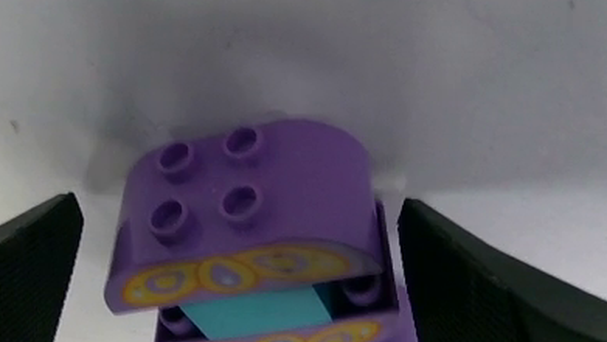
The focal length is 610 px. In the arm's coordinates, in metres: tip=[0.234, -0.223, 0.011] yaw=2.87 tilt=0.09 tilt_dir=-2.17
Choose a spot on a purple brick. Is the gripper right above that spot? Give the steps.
Purple brick: pixel (264, 207)
Spot straight below the gripper: (235, 202)
Gap right in the image ≈ 0.006 m
Gap up in the image ≈ 0.022 m
Image right, in the arm's axes = (cos(yaw), sin(yaw)) = (cos(2.87), sin(2.87)) = (-0.963, 0.268)
Image up, in the arm's axes = (-sin(yaw), cos(yaw)) = (-0.268, -0.963)
Move = gap right × image right + gap up × image up = 0.006 × (-0.963, 0.268) + 0.022 × (-0.268, -0.963) = (-0.012, -0.020) m
Target = tip + move = (0.234, -0.223) + (-0.012, -0.020) = (0.222, -0.243) m
Length of the move = √((-0.012)² + (-0.020)²) = 0.023 m
Lined up (within 0.02 m)? 0.023 ≥ 0.02, so no
